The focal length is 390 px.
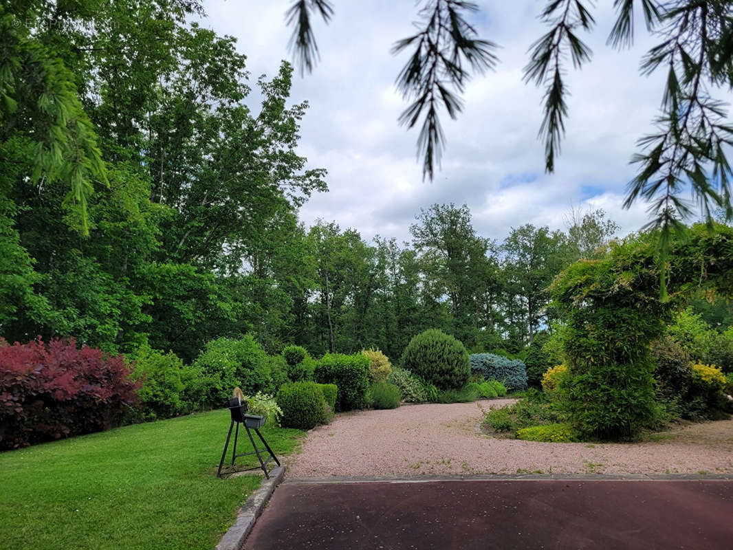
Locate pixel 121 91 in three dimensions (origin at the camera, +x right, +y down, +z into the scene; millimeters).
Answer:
(-8184, -6141, 13000)

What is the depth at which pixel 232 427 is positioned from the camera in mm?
4660

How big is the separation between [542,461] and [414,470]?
168 cm

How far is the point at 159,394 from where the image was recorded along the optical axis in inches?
372

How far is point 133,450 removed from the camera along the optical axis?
595cm

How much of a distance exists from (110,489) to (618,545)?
4.78m

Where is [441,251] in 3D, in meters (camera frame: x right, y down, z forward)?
(5.76, -1.78, 30.06)

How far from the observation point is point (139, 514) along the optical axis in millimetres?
3443

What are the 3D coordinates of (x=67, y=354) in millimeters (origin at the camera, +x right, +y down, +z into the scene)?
(-5907, 1570, 7699)

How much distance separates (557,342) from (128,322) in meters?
13.4

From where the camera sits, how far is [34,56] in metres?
2.11

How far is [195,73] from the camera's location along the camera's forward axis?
15133 mm

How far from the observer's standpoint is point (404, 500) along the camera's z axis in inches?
153

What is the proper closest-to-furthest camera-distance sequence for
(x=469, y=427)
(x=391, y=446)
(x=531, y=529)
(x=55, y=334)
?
1. (x=531, y=529)
2. (x=391, y=446)
3. (x=469, y=427)
4. (x=55, y=334)

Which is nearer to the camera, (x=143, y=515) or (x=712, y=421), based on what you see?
(x=143, y=515)

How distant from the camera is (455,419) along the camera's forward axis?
9.19 m

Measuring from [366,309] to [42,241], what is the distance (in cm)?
1733

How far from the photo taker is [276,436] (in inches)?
274

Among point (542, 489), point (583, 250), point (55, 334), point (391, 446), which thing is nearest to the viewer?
point (542, 489)

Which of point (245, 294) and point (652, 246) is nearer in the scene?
point (652, 246)

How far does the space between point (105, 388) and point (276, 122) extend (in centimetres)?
1215

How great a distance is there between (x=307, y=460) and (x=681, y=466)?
15.6 feet
